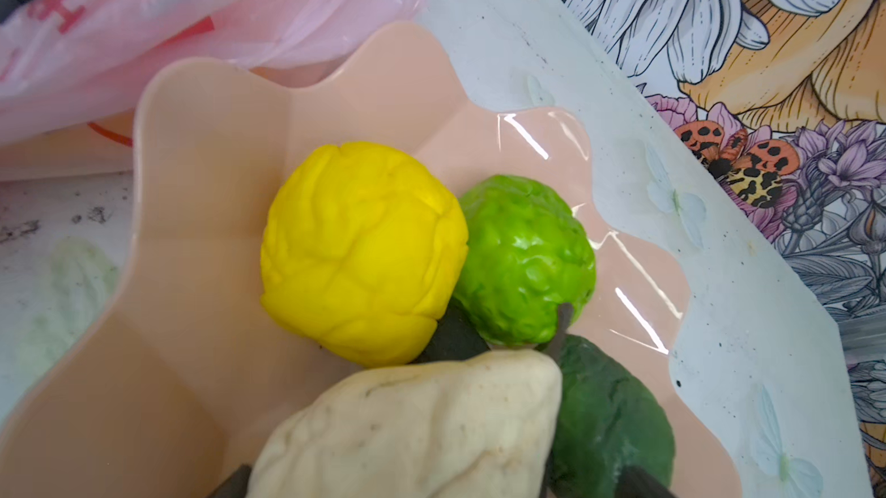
Input: The lemon at column 361, row 254 is to the right of the end effector, true? Yes or no?
Output: No
Input: find the forward offset of the lemon at column 361, row 254 from the fingertips along the tool axis
In cm, please. Roughly is fine. Tell me briefly.
Output: Around 4 cm to go.
Input: Measure the sideways offset of the peach dish at column 199, row 148 from the jaws. In cm, please. Roughly is fine. Tell me briefly.
Output: 7 cm left, approximately.
